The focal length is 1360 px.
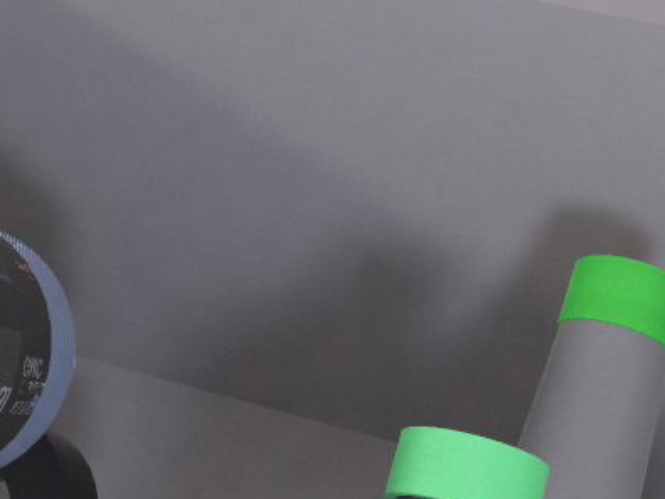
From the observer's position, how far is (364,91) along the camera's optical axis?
38.7cm

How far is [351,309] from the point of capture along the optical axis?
46.3cm

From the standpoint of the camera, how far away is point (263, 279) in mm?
468

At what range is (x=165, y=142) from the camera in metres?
0.43

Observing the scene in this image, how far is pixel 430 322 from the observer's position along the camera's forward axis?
1.487ft

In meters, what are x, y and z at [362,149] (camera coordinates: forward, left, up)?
(0.404, -0.009, 0.030)

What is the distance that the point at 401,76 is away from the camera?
378 mm

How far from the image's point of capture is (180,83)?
1.352 feet

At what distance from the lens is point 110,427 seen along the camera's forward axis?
1.721 feet

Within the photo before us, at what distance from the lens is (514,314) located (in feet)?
1.43
